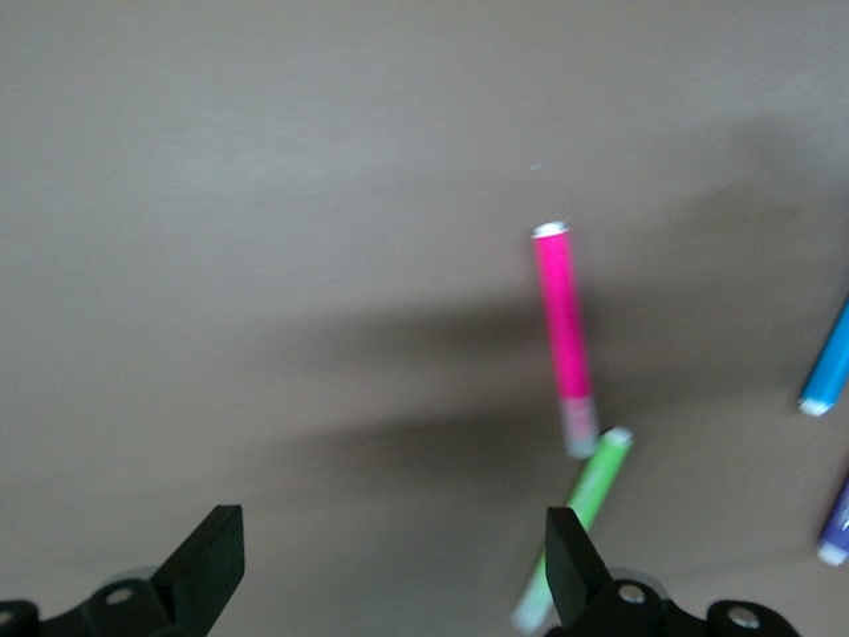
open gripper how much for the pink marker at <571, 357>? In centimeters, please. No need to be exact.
Looks like 2 cm.
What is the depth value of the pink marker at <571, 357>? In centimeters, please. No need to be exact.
It's roughly 28 cm from the lens.
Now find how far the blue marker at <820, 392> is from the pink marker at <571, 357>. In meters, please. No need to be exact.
approx 0.15 m
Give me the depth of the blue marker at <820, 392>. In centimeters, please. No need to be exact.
Roughly 29 cm from the viewpoint.
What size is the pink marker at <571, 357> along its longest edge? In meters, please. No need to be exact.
It's about 0.13 m long.
